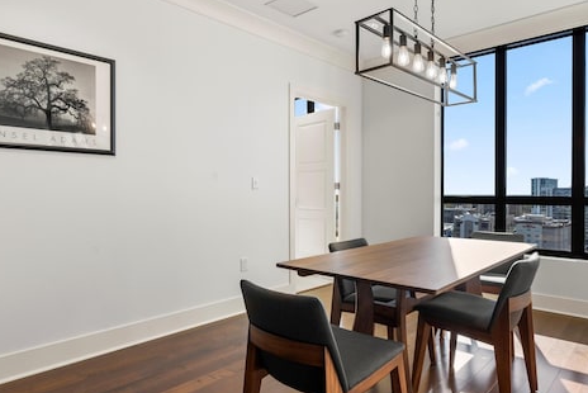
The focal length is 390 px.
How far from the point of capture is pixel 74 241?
271 centimetres

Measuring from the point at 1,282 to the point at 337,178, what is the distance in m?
3.30

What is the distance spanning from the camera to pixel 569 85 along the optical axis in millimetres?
3450

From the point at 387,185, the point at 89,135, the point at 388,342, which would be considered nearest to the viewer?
the point at 388,342

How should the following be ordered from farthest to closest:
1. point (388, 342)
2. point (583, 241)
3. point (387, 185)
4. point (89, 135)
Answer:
point (387, 185), point (583, 241), point (89, 135), point (388, 342)

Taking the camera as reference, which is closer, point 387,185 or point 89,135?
point 89,135

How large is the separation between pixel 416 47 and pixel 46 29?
2.27 m

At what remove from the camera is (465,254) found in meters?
2.24

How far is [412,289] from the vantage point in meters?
1.46

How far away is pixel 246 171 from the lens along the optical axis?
3.70 meters

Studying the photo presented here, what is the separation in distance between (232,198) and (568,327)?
9.89 ft

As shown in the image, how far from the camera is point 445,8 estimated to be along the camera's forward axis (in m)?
3.36

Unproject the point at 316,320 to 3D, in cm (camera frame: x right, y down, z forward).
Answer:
(7, 39, 123)

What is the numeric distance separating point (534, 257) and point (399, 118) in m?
2.99

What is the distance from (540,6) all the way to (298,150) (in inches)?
119

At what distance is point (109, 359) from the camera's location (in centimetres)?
271

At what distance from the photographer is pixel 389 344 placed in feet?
5.07

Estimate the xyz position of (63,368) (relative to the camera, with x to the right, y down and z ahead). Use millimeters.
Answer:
(-1417, 1069, 2587)

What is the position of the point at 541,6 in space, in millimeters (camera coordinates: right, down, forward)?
(2178, -1664, 3239)

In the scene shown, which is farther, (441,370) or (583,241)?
(583,241)

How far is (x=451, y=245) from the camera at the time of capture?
259 centimetres

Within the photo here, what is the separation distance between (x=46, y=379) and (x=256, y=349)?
1675mm

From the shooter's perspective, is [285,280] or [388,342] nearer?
[388,342]
